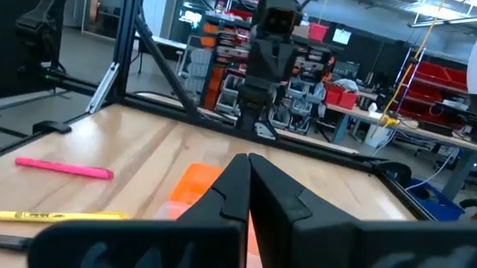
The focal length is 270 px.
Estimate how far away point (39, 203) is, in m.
0.327
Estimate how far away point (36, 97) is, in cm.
269.0
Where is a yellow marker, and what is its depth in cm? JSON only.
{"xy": [4, 215], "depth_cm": 29.3}
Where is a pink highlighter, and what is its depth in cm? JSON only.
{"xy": [97, 173], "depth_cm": 40.5}
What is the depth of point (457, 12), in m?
4.064
